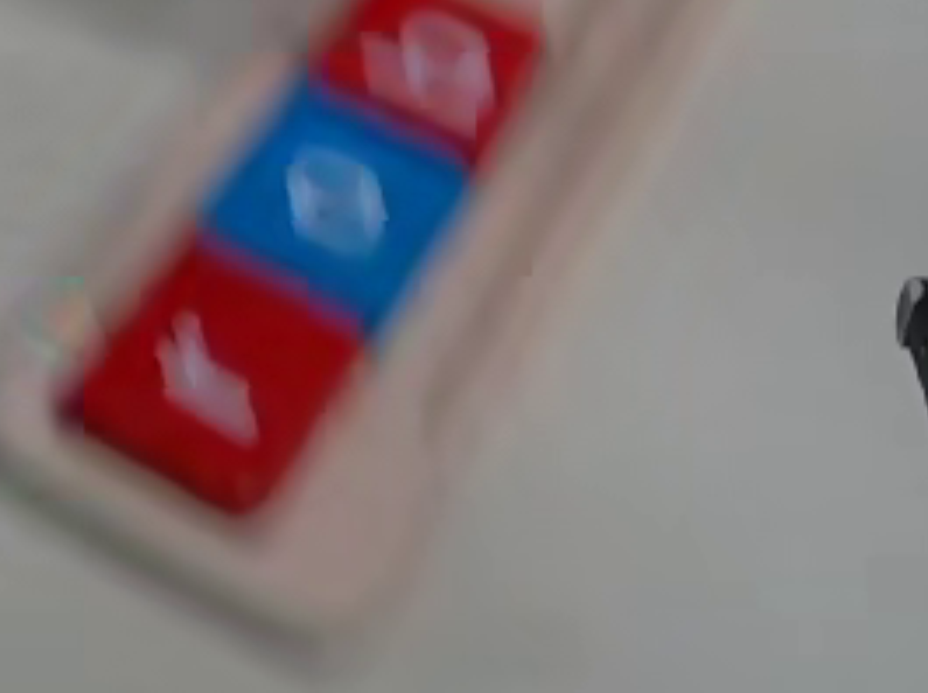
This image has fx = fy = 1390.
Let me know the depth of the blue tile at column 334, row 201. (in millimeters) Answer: 203
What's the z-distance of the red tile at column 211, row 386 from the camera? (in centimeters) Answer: 18.6
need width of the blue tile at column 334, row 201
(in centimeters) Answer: 3.3
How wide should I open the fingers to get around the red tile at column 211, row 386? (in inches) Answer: 1.2
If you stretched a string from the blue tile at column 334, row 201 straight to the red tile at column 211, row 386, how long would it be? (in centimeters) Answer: 3.5
